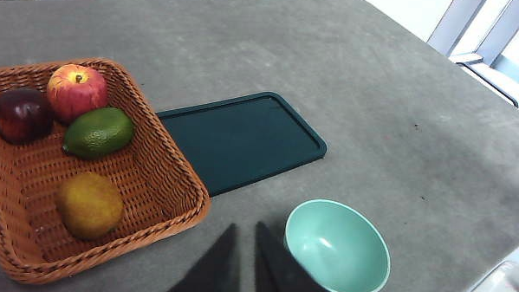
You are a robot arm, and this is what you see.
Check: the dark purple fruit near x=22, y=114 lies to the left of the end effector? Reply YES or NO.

YES

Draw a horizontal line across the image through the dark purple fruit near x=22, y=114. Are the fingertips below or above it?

below

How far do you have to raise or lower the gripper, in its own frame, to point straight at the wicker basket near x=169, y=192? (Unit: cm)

down by 14.3 cm

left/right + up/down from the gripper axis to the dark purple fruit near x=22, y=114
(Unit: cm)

left by 25.2 cm / down by 5.7 cm

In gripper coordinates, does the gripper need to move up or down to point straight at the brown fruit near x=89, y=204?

down

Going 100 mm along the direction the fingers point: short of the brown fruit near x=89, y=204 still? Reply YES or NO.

YES

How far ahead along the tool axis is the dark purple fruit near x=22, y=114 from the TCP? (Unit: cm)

about 31.6 cm

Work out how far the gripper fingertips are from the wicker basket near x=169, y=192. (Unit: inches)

about 13.4 in

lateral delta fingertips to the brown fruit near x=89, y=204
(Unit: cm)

left by 15.5 cm

